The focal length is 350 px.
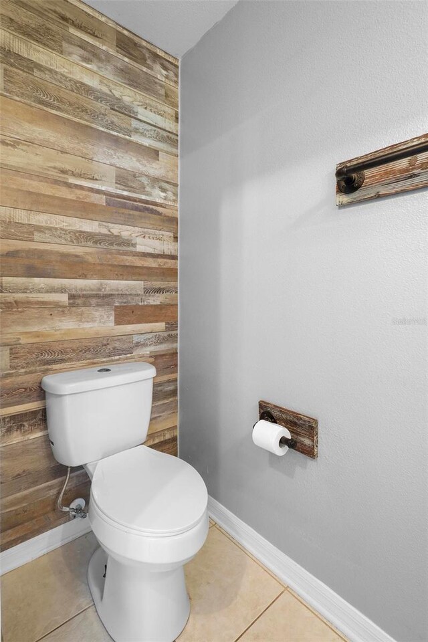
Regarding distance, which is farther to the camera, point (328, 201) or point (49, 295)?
point (49, 295)

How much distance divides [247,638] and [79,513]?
82 cm

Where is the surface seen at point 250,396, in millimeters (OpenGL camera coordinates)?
(158, -327, -1501)

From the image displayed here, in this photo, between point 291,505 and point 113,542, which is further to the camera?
point 291,505

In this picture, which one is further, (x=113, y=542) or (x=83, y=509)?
(x=83, y=509)

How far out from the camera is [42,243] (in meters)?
1.43

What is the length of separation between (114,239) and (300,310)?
0.94 metres

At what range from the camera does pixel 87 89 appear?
4.99 feet

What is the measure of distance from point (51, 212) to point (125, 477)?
1.10 m

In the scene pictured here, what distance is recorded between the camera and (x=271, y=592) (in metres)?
1.34

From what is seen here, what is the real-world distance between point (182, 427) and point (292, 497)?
2.53 feet

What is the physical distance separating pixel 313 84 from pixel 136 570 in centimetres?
172

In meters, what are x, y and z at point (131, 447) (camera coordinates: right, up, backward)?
(-0.36, -0.56, -1.53)

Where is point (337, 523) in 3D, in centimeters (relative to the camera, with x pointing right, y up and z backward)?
(43, -70, -119)

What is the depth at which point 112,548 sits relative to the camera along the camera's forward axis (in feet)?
3.45

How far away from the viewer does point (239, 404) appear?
156 cm

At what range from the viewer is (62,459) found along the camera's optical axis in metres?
1.38

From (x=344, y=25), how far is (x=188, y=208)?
37.8 inches

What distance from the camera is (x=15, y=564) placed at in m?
1.43

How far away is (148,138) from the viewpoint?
1736mm

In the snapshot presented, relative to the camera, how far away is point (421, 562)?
99 cm
